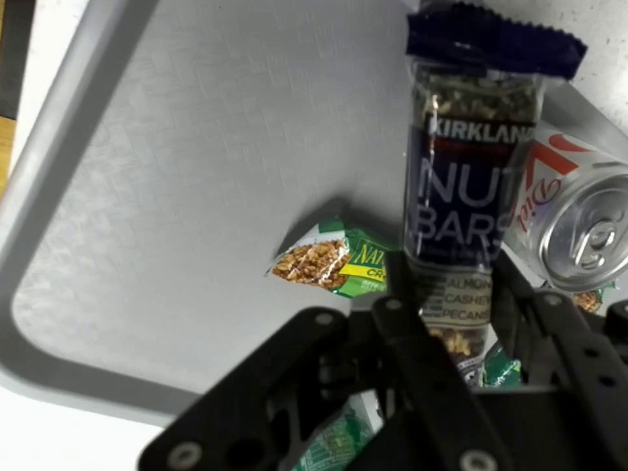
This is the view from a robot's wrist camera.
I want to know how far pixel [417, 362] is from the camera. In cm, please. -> I'd say 9.3cm.
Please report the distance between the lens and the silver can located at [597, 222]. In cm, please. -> It's roughly 17.6cm from the lens.
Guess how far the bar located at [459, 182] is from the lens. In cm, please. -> I'd say 12.7cm.
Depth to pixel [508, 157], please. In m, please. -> About 0.121m.
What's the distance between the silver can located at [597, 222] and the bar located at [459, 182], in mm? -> Best guess: 86mm.
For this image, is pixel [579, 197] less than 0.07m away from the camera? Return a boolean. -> false
